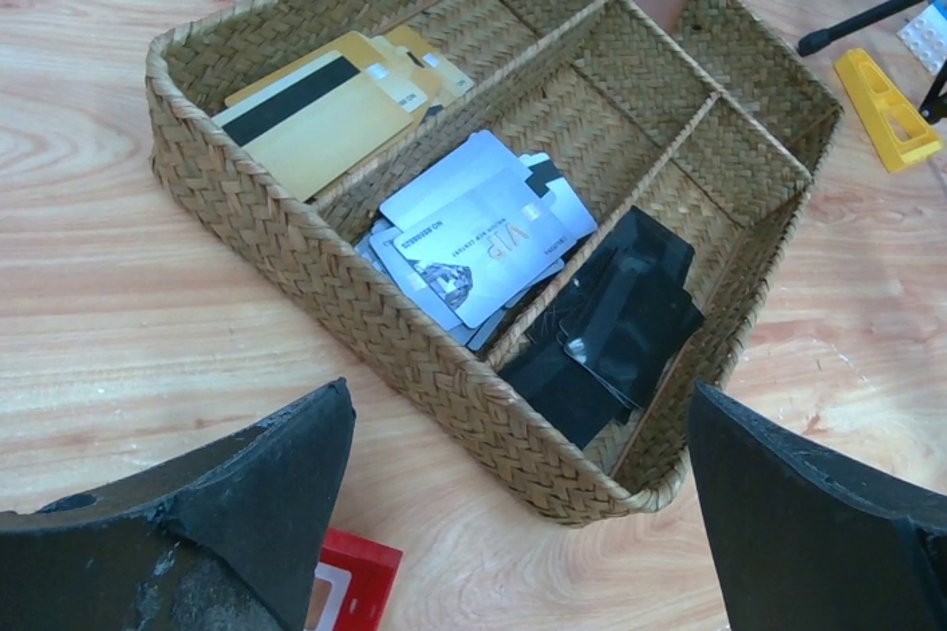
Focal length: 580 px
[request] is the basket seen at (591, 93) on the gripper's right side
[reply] yes
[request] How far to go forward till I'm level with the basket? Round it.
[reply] Estimated 0.28 meters.
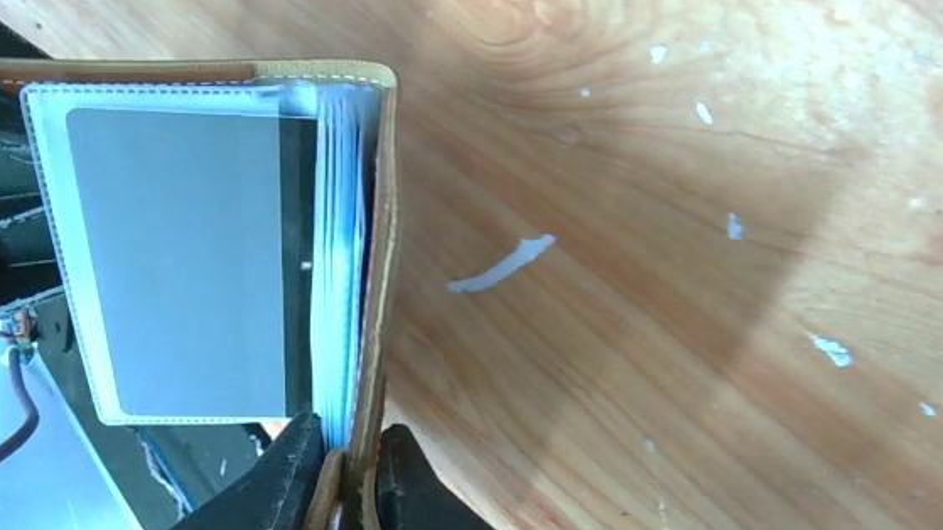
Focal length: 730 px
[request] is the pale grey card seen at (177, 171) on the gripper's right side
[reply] no
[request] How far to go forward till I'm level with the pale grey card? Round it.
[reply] Estimated 0.04 meters.
